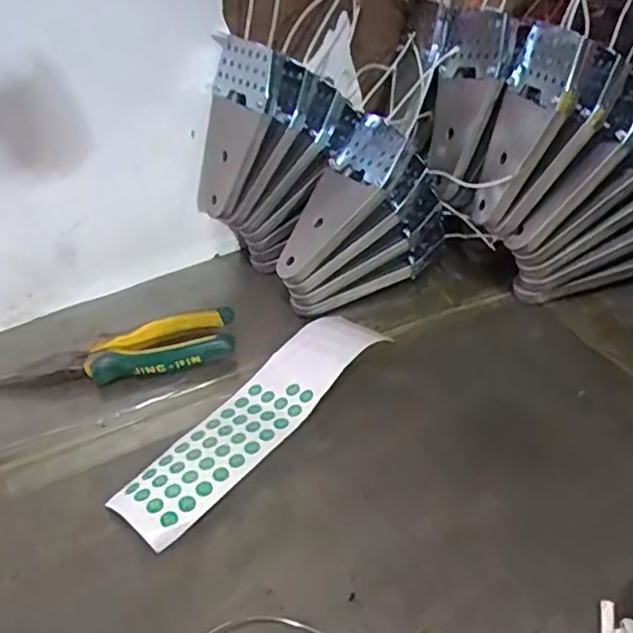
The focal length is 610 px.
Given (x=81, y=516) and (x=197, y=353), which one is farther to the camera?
(x=197, y=353)

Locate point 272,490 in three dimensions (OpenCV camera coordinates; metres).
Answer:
(-0.027, 0.105, 0.369)

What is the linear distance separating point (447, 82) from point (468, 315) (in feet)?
0.605

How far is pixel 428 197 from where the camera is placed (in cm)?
48.0

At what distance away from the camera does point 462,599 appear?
1.004 ft

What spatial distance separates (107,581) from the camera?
33.5 centimetres

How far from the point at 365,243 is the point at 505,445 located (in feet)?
0.598

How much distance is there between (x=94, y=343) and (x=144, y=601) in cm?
21.4

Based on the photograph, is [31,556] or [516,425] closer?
[31,556]

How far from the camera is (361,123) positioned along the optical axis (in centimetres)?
48.3

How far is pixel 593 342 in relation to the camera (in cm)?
44.0

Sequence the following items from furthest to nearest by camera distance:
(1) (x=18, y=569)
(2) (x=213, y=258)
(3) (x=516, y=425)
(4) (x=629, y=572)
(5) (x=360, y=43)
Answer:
(2) (x=213, y=258), (5) (x=360, y=43), (3) (x=516, y=425), (1) (x=18, y=569), (4) (x=629, y=572)

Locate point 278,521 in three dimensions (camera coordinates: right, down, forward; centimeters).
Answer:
(-2.2, 11.8, 35.1)

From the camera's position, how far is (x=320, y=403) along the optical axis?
0.407 metres

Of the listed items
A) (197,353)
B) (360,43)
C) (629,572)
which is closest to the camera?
(629,572)

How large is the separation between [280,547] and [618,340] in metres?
0.282

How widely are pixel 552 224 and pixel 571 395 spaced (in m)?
0.122

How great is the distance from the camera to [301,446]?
15.34 inches

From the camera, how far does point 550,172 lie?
1.382 feet

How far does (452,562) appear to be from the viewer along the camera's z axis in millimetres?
322

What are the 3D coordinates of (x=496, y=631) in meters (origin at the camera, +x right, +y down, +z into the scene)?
(0.086, 0.151, 0.292)

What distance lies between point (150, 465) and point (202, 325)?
0.420ft

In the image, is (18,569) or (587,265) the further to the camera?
(587,265)
